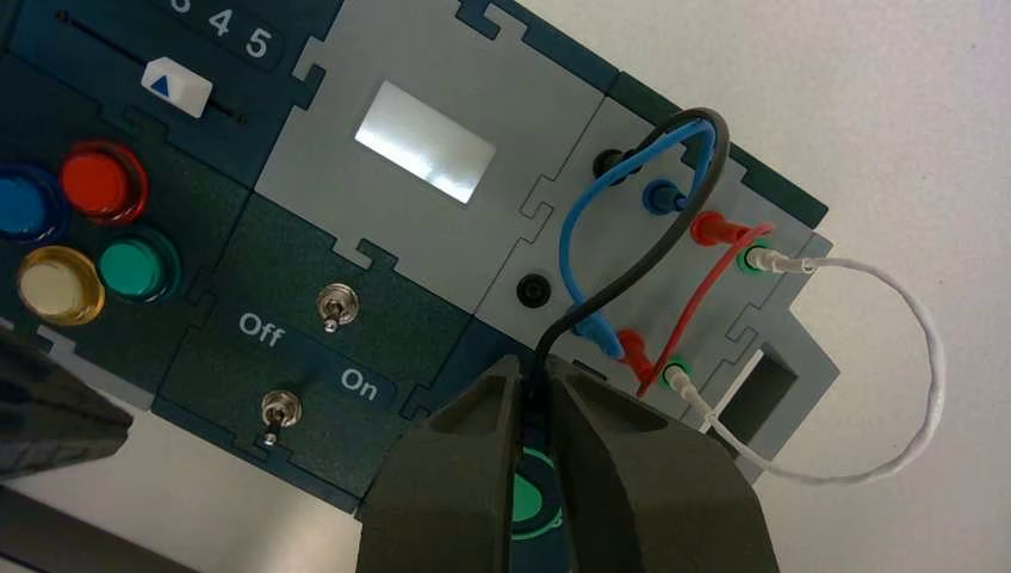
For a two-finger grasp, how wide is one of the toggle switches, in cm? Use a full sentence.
From the image, the width of one of the toggle switches is estimated at 1.7 centimetres.
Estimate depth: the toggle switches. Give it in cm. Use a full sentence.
The scene depth at the toggle switches is 20.3 centimetres.
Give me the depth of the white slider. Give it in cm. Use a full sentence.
From the lens, the white slider is about 17.5 centimetres away.
